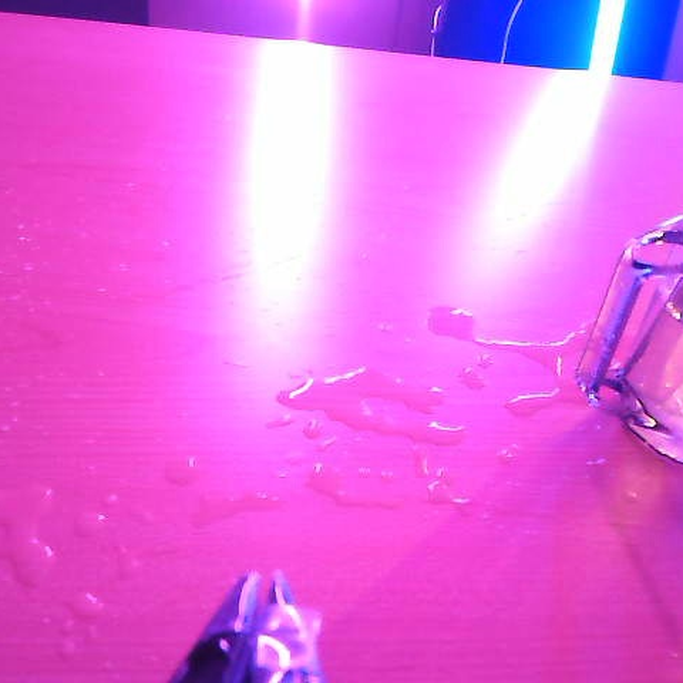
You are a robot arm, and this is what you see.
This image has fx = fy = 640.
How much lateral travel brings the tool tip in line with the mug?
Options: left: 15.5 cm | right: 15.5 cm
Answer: right: 15.5 cm
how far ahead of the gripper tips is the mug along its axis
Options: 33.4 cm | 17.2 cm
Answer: 17.2 cm
